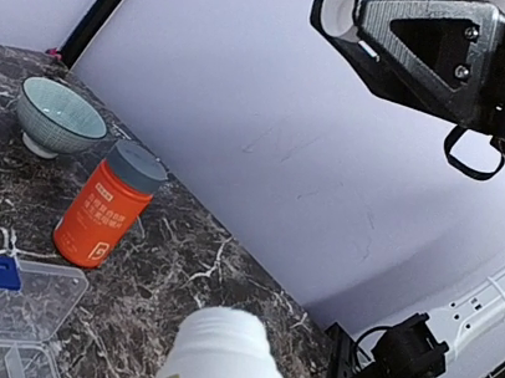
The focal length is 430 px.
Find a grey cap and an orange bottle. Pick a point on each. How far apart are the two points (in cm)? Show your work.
Grey cap: at (132, 164), depth ≈ 31.8 cm
Orange bottle: at (118, 190), depth ≈ 32.7 cm
Offset across the image ≈ 2.2 cm
Depth offset = 32.7 - 31.8 = 0.9 cm
Straight-line distance = sqrt(offset across the image^2 + depth offset^2) = sqrt(2.2^2 + 0.9^2) = 2.4 cm
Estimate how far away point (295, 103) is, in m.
0.664
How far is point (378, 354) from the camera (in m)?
0.478
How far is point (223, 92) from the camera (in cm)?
70.1
